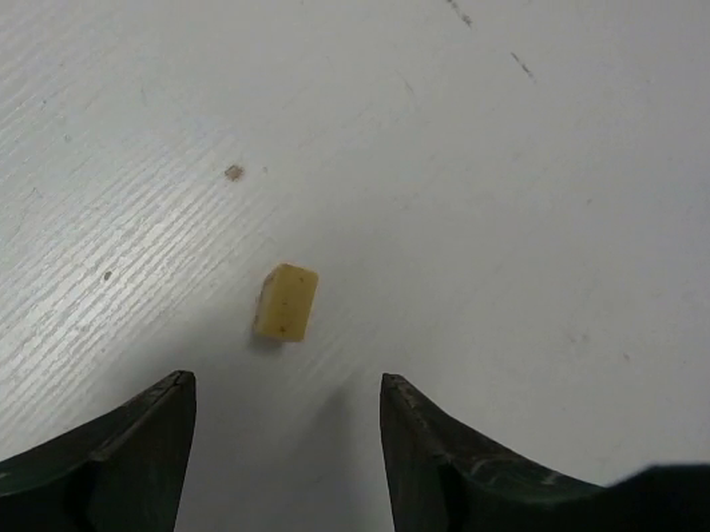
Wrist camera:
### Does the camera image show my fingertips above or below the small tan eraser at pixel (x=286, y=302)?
below

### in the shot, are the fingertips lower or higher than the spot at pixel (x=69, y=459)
higher

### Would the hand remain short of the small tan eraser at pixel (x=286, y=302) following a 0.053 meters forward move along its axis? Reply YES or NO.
NO

